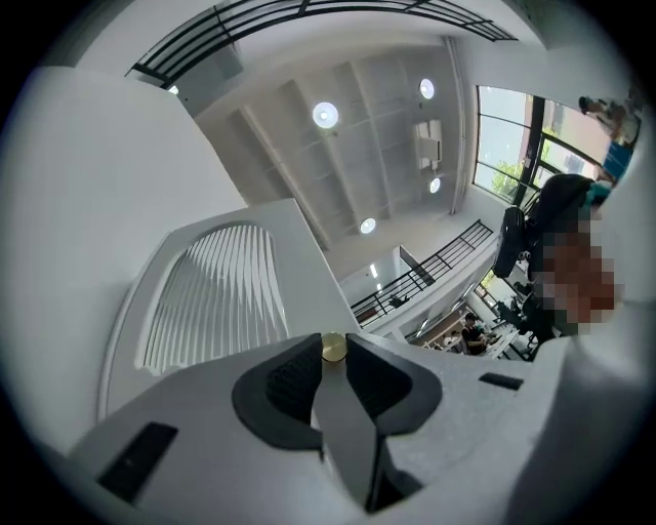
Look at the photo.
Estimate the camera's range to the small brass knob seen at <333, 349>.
0.3 feet.
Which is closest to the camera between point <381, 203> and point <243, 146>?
Point <243, 146>.
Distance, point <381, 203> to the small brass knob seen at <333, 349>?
20.3 feet.
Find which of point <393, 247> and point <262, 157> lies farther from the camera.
Point <393, 247>.
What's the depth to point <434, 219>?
19.1 feet.
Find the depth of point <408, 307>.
13.6 feet.
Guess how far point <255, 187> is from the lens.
12.9 feet.
